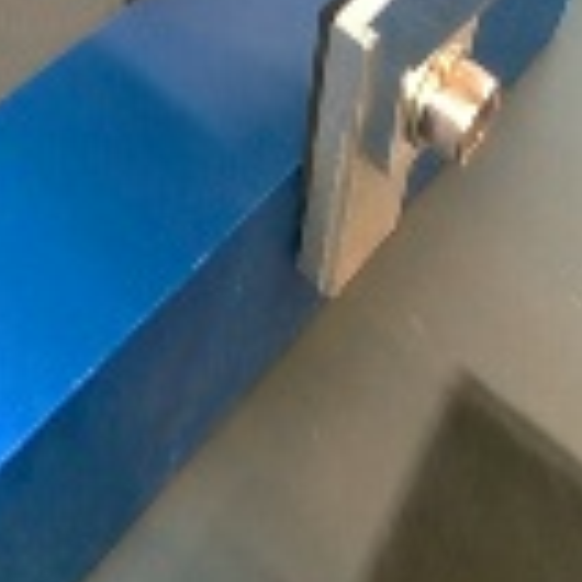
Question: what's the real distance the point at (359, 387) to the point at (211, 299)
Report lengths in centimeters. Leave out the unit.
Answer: 3.2

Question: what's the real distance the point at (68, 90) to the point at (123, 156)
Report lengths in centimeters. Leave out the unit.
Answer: 1.6

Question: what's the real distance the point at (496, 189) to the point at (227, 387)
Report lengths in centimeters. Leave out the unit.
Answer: 7.3

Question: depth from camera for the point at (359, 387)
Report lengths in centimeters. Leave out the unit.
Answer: 15.5

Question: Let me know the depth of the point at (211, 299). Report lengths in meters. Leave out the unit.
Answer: 0.139

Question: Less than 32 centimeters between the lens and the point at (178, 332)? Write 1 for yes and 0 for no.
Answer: 1

